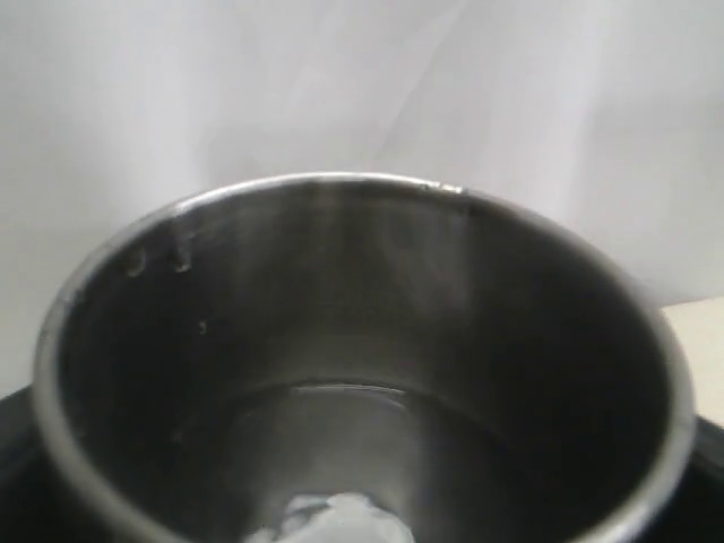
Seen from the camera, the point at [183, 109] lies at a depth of 198 mm.
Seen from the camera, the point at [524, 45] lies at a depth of 227 mm.
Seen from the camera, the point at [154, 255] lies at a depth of 103 mm.
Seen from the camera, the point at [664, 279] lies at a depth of 340 mm.
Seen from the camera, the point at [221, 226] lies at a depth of 113 mm.
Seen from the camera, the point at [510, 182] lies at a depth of 263 mm.
